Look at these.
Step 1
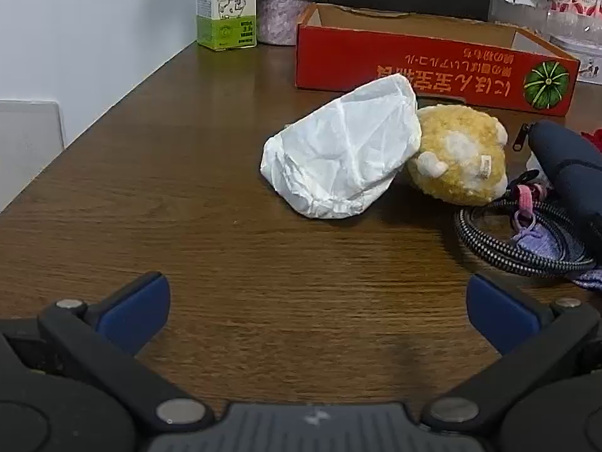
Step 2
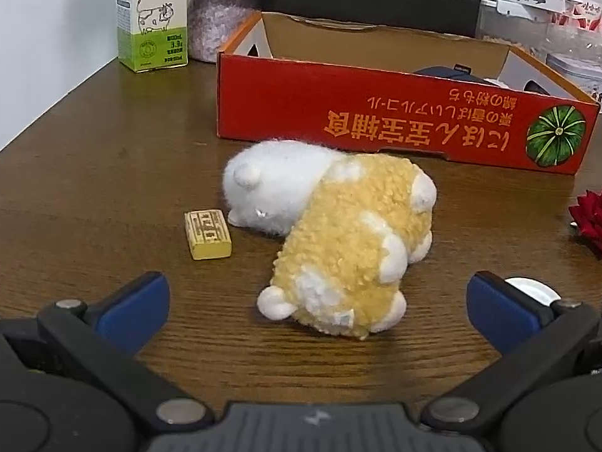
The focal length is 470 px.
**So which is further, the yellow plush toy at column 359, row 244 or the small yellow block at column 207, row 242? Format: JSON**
{"value": "small yellow block"}

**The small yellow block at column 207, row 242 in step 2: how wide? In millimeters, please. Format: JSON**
{"value_mm": 23}

